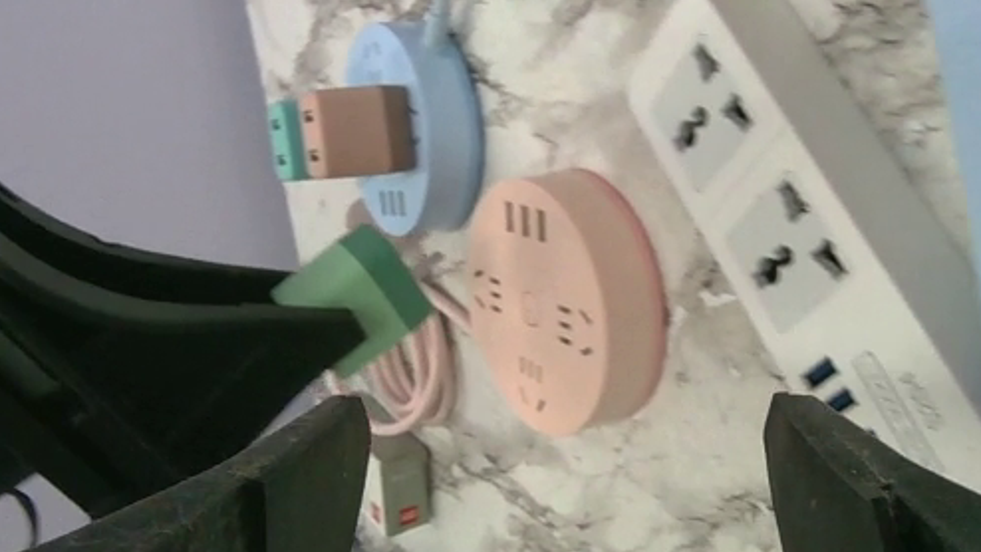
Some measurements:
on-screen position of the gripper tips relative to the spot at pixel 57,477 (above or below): above
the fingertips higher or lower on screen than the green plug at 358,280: lower
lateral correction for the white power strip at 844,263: right
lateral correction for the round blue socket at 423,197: left
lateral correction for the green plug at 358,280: left
